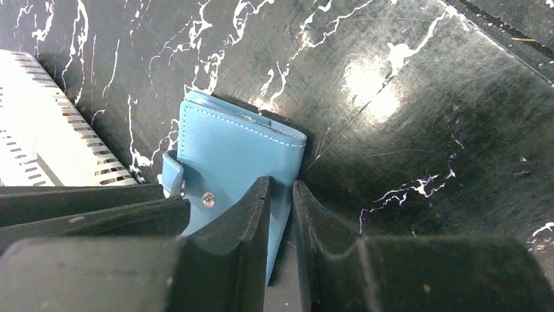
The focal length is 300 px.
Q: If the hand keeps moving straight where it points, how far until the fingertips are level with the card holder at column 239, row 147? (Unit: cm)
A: Approx. 1.5 centimeters.
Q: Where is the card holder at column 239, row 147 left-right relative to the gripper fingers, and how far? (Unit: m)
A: I'd say 0.021 meters to the left.
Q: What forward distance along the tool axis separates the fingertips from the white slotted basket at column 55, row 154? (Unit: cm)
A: The white slotted basket at column 55, row 154: 7.6 centimeters.
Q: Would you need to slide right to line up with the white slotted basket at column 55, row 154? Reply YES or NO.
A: NO
